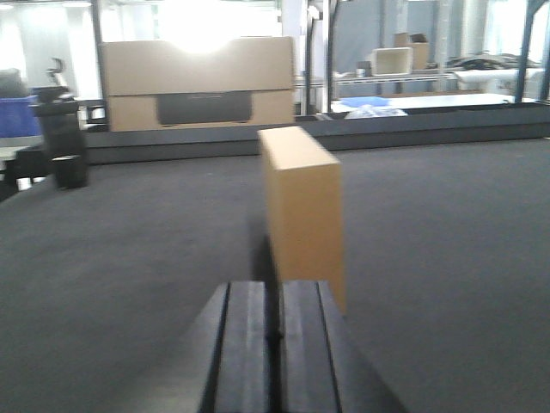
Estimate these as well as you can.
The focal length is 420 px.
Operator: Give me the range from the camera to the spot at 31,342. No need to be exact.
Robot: 15 inches.
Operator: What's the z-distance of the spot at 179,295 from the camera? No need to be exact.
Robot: 18 inches.
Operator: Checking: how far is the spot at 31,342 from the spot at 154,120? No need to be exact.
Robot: 30 inches.
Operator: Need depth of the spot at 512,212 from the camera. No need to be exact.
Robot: 25 inches.
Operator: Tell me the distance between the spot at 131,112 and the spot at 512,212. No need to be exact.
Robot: 33 inches.
